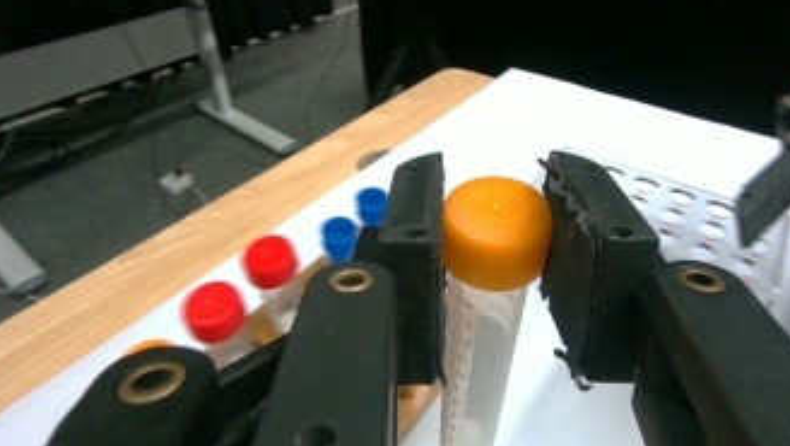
Input: Which side of the red cap at pixel <270, 256>, left or right in the image, would need padding to protect it from a sideways knock against the orange-capped tube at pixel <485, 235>?
Output: right
Input: With the camera looking straight north, which compass direction, west or east, leads from the orange-capped tube toward the red cap at pixel <270, 256>?
Output: west
Input: Adding atmospheric haze in post, where far objects fade toward gray, which of the red cap at pixel <270, 256> or the orange-capped tube would fade more toward gray?
Output: the red cap
Input: If this scene were split into depth-ordered layers for compositing, would the layer for the red cap at pixel <270, 256> sit above the layer for the orange-capped tube?
Output: no
